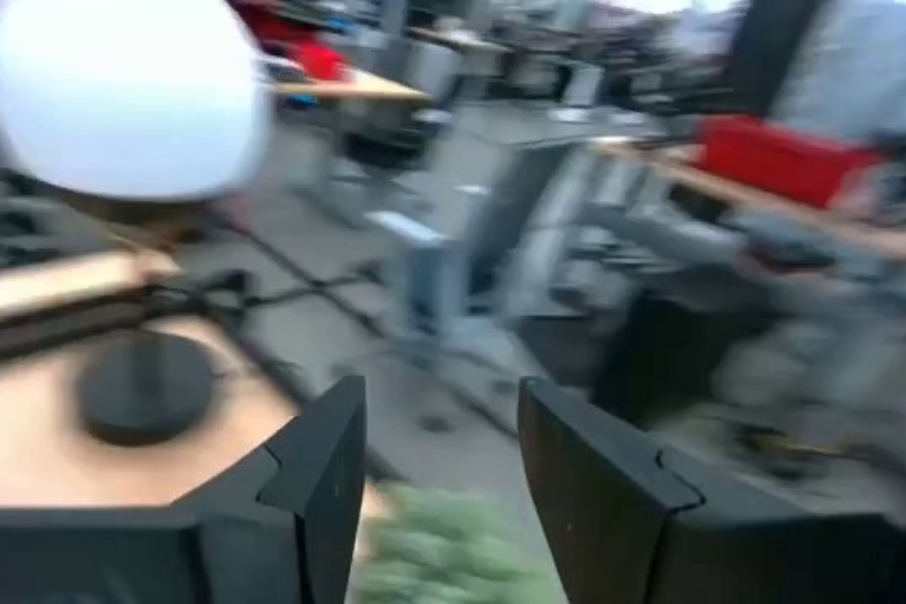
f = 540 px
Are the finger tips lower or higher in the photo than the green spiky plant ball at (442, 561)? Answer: Higher.
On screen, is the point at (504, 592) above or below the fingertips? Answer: Below.
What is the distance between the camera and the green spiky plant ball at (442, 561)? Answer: ~12 inches.
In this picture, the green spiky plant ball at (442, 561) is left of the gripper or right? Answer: Right.
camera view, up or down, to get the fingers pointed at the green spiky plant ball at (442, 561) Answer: Down.
